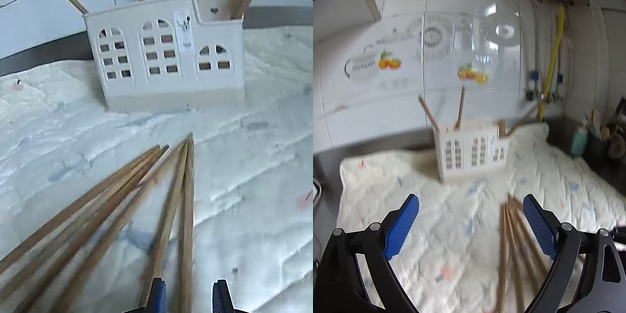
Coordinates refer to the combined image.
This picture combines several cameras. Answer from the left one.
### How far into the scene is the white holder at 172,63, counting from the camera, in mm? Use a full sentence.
The z-distance from the camera to the white holder at 172,63 is 356 millimetres.

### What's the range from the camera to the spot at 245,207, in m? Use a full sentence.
The spot at 245,207 lies at roughly 0.204 metres from the camera.

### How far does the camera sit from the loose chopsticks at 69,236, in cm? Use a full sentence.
The z-distance from the camera to the loose chopsticks at 69,236 is 21.4 centimetres.

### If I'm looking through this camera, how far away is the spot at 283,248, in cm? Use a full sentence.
From the viewpoint of this photo, the spot at 283,248 is 16.5 centimetres away.

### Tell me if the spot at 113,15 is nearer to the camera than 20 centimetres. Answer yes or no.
no

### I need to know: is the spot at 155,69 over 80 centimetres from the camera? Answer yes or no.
no

